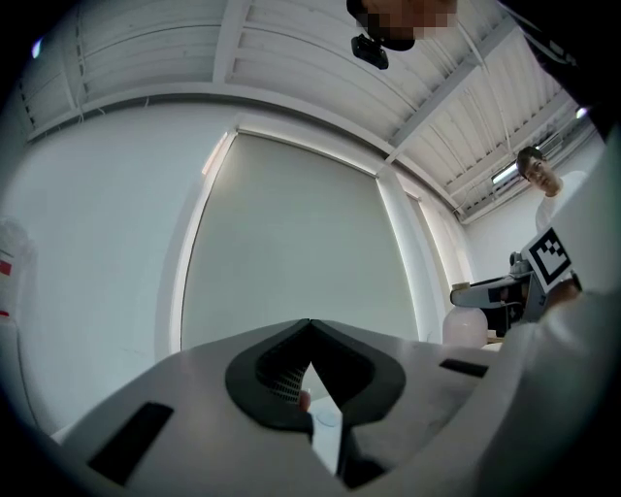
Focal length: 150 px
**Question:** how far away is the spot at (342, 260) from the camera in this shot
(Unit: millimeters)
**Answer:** 887 mm

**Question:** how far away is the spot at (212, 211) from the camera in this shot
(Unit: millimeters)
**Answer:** 675 mm

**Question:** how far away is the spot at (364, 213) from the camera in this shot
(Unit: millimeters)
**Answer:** 1186 mm

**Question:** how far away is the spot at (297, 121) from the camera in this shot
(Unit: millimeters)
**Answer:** 1073 mm

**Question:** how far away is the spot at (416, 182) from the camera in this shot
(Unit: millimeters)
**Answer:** 1808 mm

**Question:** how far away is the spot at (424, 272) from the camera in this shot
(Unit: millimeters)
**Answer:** 1058 mm

